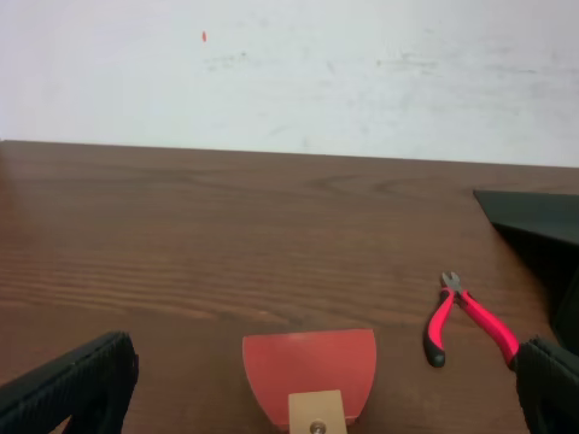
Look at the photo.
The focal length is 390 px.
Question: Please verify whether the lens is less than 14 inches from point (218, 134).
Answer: no

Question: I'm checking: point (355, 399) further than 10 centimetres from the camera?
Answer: yes

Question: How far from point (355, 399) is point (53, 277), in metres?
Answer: 0.300 metres

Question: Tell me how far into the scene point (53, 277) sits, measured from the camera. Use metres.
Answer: 0.384 metres

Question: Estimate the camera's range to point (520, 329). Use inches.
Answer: 11.9 inches

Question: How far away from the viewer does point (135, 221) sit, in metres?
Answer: 0.464 metres

